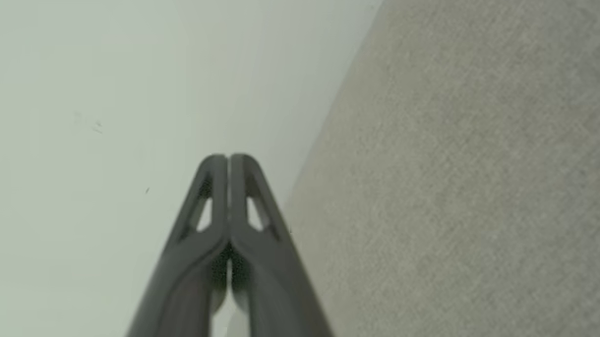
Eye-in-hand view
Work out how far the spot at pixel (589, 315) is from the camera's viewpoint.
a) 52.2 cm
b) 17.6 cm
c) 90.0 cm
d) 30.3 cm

b

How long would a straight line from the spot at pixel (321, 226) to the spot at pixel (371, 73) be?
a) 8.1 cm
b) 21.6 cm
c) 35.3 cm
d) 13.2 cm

d

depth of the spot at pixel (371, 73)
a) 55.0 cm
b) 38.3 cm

b

